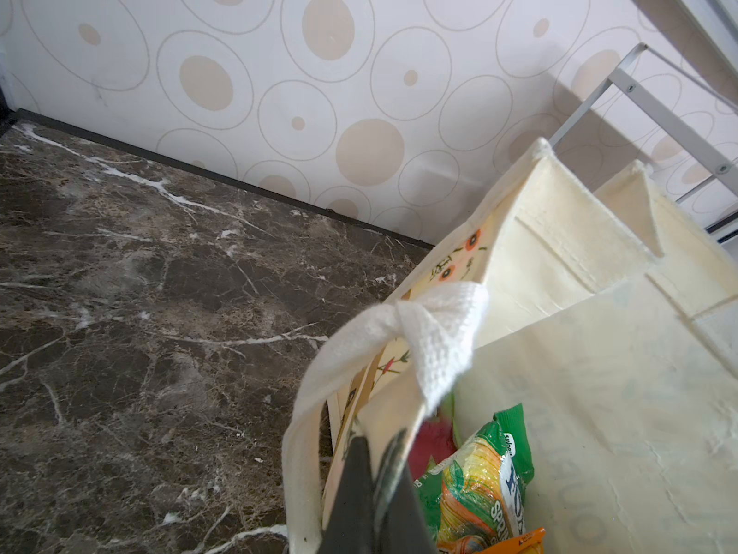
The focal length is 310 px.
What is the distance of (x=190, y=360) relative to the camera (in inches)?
11.64

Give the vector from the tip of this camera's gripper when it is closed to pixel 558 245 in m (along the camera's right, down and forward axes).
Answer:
(0.087, -0.065, 0.048)

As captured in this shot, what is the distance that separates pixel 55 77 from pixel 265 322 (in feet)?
1.16

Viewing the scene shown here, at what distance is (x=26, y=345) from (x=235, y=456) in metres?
0.18

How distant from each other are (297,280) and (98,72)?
0.31 metres

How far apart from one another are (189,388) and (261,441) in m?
0.08

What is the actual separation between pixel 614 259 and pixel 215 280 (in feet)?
1.16

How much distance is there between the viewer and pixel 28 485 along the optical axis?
21.1 centimetres

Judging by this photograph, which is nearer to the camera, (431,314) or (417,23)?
(431,314)

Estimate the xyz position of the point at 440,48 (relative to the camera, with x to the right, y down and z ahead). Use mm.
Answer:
(87, -258, 373)

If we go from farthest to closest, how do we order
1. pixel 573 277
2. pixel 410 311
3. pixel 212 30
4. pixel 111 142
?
pixel 111 142
pixel 212 30
pixel 573 277
pixel 410 311

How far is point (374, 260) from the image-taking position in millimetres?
491

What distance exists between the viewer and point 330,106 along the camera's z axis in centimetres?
41.2

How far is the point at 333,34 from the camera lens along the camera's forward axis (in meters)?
0.35

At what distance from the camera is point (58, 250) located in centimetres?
29.5

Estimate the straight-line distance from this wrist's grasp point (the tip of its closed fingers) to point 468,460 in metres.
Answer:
0.16

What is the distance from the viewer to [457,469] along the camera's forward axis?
0.22 metres

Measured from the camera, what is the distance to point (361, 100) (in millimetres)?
411

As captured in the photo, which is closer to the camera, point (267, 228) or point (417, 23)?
point (417, 23)

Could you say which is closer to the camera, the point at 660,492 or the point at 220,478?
the point at 660,492

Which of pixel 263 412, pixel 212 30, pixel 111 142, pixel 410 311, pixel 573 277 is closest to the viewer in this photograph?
pixel 410 311

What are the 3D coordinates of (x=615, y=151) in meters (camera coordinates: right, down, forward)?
(0.412, -0.195, 0.510)

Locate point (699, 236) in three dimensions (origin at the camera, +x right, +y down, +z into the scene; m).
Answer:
(0.174, -0.020, 0.160)

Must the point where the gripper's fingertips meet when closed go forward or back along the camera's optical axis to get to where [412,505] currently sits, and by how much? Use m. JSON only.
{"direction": "back", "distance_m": 0.027}

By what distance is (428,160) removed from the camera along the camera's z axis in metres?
0.49

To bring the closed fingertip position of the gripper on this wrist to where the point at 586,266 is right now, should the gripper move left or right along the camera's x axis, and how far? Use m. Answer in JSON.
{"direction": "right", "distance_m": 0.100}

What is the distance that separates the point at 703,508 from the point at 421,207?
46.4 cm
